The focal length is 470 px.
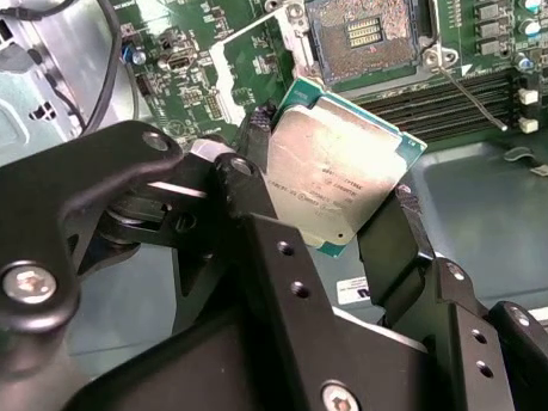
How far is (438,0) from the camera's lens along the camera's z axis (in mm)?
259

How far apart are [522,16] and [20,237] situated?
0.285 meters

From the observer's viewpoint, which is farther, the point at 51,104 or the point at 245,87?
the point at 245,87

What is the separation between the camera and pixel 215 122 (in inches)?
12.32

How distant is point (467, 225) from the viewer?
0.260 metres

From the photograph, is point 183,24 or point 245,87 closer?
point 183,24

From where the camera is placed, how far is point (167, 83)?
0.298 meters

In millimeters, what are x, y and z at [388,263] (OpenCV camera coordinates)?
(34, 17, 138)

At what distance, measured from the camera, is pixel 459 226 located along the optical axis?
26.1 cm

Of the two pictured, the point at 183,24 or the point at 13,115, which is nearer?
the point at 13,115

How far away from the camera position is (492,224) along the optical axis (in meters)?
0.255

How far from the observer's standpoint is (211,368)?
6.8cm

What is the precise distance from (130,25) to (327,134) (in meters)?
0.190

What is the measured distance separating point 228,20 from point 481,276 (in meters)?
0.197

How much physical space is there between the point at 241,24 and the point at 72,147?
206 mm

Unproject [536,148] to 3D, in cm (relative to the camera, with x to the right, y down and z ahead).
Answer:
(16.6, -3.6, 29.0)

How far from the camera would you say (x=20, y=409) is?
0.193 ft
